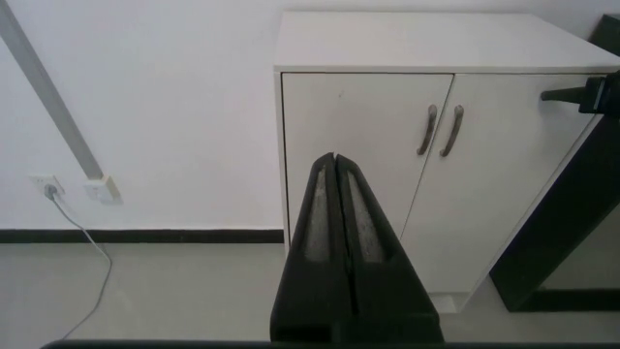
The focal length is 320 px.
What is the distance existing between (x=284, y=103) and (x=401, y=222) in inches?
13.16

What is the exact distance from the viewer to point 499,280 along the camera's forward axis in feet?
2.92

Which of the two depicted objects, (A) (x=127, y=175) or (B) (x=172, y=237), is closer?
(A) (x=127, y=175)

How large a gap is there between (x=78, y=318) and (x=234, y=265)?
431mm

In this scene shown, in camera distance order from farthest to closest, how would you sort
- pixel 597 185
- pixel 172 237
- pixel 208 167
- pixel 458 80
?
pixel 172 237 → pixel 208 167 → pixel 597 185 → pixel 458 80

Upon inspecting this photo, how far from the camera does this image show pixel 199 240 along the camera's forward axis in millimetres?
1020

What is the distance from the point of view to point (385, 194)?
547mm

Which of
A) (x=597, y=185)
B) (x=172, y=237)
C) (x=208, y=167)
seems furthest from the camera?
(x=172, y=237)

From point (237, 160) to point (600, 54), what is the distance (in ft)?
2.31

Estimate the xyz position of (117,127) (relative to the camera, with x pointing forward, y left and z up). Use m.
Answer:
(0.743, 0.448, 0.120)

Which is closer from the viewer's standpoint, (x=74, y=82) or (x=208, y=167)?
(x=74, y=82)

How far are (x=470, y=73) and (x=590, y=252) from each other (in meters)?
0.59

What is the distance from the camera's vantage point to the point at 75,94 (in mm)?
686

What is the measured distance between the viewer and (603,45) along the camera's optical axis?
1.956ft

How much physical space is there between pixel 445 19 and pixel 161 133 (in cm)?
64.6

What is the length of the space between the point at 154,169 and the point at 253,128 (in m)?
0.30

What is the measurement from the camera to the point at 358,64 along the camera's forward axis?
0.39 m

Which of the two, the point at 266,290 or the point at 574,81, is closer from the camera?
the point at 574,81

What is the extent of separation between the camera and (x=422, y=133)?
0.46 metres

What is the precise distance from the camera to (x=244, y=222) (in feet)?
3.22

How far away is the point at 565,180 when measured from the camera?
65.8 cm

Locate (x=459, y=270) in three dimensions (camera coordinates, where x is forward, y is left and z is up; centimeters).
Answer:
(72.2, -34.6, -21.1)

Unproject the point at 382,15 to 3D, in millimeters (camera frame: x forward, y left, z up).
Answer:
(569, -133, 294)
